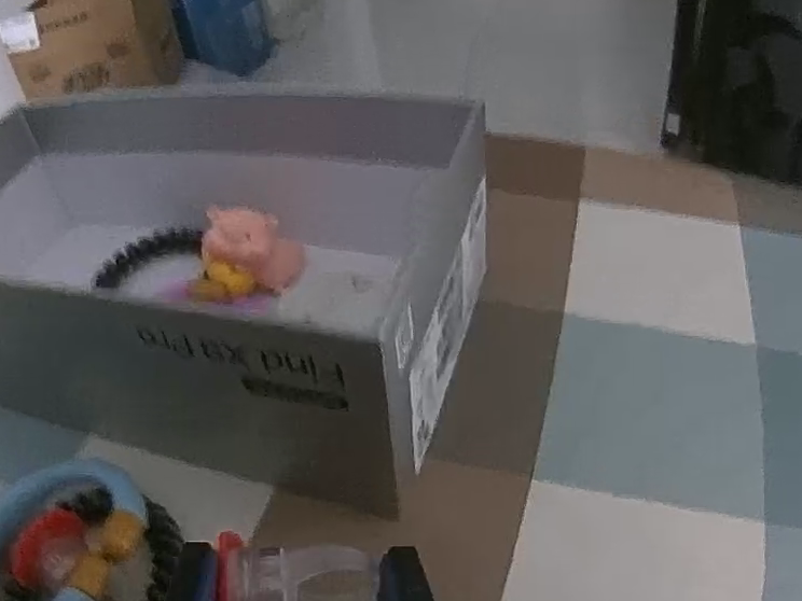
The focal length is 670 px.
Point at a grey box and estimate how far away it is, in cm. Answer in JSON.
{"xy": [317, 390], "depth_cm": 13.0}
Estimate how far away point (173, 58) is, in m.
1.05
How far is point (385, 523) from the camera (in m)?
0.16
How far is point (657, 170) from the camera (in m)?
0.23
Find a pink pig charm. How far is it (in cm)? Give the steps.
Pixel: (245, 239)
Edge pixels: (209, 226), (303, 269)
Size in the image = √((303 - 209)² + (269 - 226)²) = 103 px
Real size ≈ 3.3 cm
Distance = focal length · real size / size in the image = 670 · 3.3 / 103 = 21.5 cm
